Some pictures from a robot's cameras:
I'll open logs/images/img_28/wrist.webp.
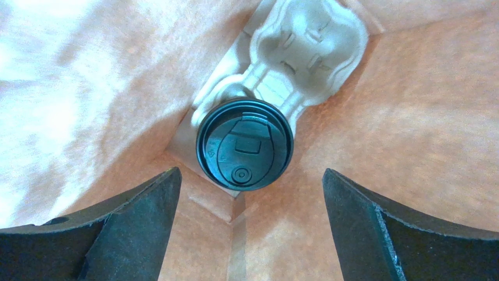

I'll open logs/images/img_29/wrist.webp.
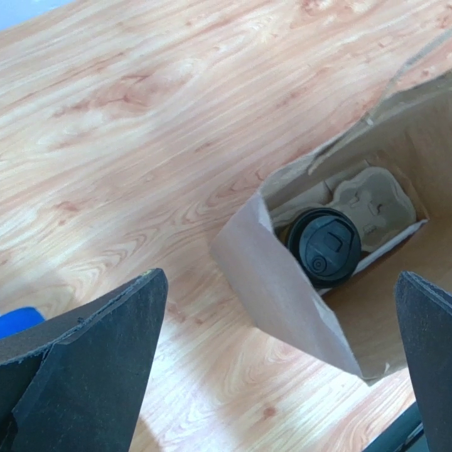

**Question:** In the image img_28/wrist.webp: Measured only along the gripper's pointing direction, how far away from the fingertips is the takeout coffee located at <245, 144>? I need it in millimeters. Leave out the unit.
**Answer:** 58

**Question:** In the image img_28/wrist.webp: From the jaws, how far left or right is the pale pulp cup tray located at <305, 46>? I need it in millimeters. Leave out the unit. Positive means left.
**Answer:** -60

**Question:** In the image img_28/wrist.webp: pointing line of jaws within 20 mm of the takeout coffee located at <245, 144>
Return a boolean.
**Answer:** false

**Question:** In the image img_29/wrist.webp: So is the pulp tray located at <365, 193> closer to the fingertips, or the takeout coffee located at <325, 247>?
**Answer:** takeout coffee

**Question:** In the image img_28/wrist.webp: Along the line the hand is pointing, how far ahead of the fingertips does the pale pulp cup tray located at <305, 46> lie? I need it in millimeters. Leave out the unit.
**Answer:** 197

